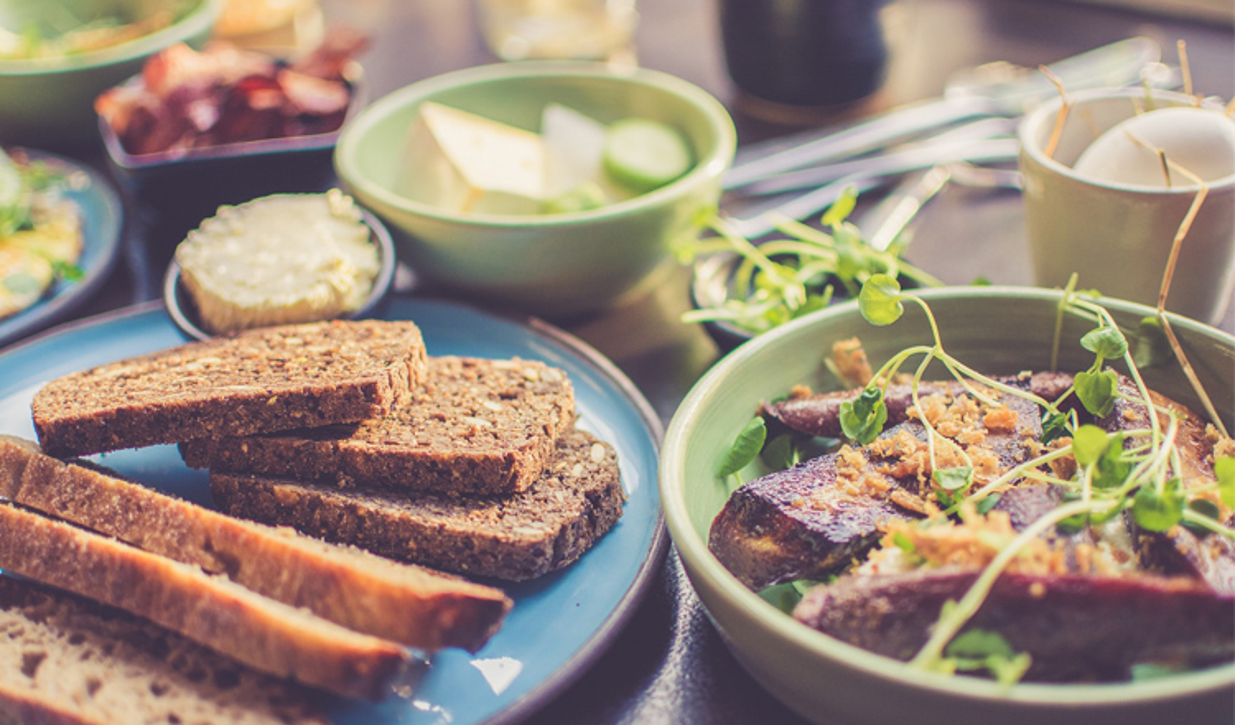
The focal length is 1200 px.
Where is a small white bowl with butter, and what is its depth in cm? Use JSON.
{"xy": [279, 266], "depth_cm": 36.2}
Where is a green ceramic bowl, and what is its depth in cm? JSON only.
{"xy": [542, 239], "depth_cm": 35.9}
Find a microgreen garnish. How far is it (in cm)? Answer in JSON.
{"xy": [796, 269], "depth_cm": 38.6}
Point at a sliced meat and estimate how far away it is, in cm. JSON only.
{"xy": [857, 493], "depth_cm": 26.8}
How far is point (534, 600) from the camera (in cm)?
28.3
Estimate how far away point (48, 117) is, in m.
0.482
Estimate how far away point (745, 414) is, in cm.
30.6
